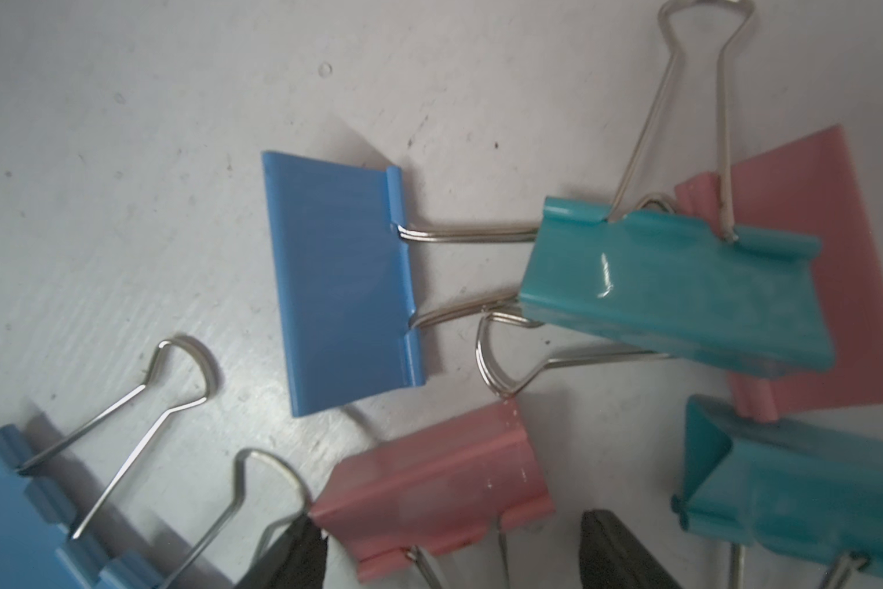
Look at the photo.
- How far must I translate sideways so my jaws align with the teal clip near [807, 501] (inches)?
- 2.9 inches right
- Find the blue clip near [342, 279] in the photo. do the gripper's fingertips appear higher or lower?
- lower
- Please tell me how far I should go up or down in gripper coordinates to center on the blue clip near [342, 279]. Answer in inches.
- 2.1 inches up
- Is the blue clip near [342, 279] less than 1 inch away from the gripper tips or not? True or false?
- false
